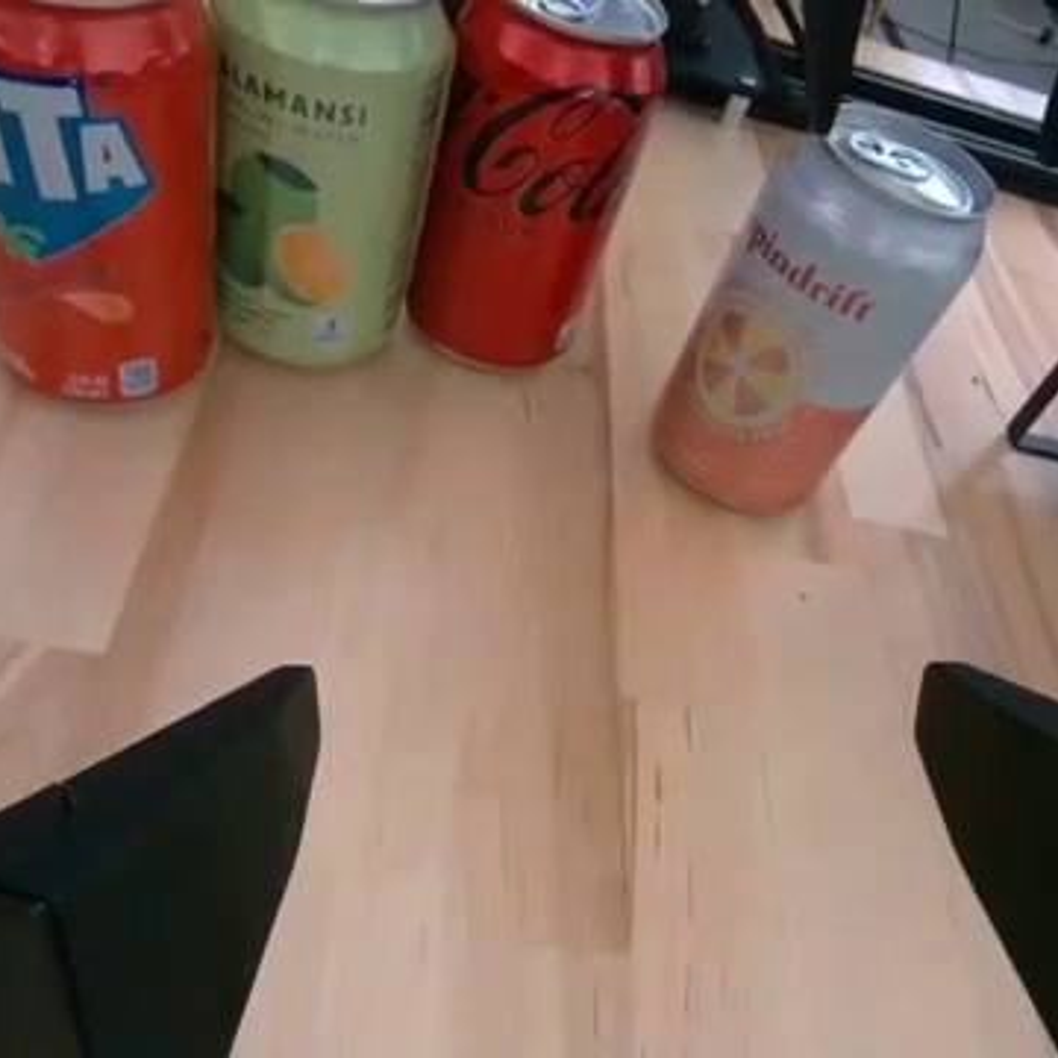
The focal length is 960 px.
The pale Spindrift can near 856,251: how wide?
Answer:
6.2cm
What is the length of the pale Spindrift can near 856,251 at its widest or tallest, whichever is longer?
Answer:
12.8cm
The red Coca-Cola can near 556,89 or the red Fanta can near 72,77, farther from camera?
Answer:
The red Coca-Cola can
